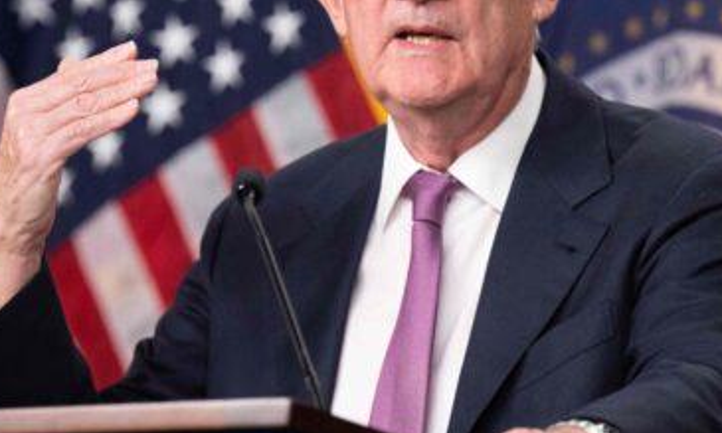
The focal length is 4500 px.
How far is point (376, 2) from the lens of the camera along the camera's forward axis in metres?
5.27

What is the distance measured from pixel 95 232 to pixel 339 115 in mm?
572

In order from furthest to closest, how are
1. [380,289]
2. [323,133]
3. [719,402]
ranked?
[323,133] > [380,289] > [719,402]

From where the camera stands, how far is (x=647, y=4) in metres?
8.62

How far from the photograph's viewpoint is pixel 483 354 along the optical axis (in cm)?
482

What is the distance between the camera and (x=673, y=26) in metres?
8.54

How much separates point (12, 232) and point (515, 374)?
634mm

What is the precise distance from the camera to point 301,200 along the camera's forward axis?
559 cm

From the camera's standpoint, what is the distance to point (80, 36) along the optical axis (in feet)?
30.8

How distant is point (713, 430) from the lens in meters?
4.29

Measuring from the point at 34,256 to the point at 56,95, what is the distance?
0.20m

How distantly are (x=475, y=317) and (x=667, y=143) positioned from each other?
0.44 metres

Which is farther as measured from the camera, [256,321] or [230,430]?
[256,321]

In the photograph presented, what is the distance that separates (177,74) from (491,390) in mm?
4621

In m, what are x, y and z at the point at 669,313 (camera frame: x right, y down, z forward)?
(0.33, 0.10, 4.75)

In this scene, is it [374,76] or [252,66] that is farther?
[252,66]

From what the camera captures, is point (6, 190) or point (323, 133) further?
point (323, 133)

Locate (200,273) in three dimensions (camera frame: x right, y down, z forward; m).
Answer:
(-0.20, 0.07, 5.67)

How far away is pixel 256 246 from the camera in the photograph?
17.9ft

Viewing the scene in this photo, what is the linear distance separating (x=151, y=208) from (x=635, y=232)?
436 cm

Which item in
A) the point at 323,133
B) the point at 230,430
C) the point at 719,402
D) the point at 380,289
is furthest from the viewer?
the point at 323,133

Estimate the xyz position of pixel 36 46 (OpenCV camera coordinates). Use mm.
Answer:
(-689, -361, 9567)

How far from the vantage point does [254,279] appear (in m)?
5.37
